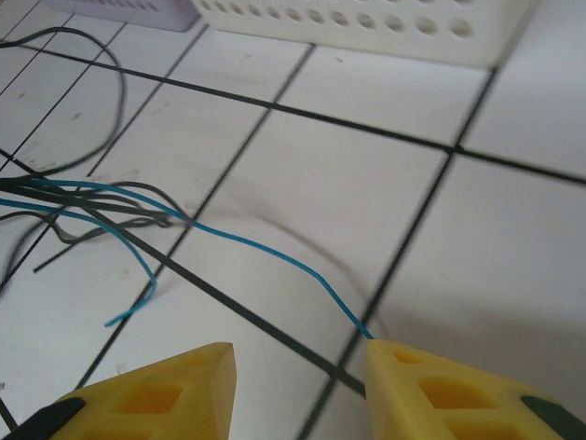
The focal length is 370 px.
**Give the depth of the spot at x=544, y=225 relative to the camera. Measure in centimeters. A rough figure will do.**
13

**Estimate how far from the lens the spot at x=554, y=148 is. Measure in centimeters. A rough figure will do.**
14

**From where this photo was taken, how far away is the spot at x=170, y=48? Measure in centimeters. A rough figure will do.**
27

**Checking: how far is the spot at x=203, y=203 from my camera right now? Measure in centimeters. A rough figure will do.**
19

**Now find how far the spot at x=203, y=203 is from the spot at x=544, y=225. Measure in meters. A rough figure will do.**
0.15

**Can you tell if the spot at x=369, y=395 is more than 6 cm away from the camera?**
Yep.

